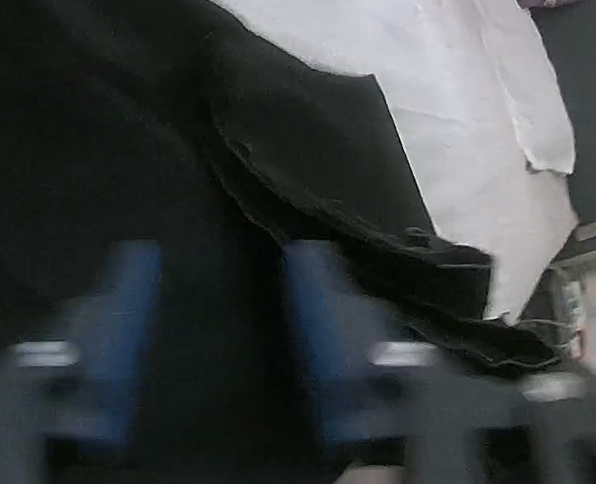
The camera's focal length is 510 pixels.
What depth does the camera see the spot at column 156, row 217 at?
Around 20.2 cm.
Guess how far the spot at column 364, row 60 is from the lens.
Around 45.4 cm.
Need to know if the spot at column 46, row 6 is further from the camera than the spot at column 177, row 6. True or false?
False.
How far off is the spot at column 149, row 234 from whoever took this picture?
Around 19.8 cm.
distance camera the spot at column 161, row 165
Around 20.6 cm.
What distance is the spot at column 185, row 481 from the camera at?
Around 18.4 cm.
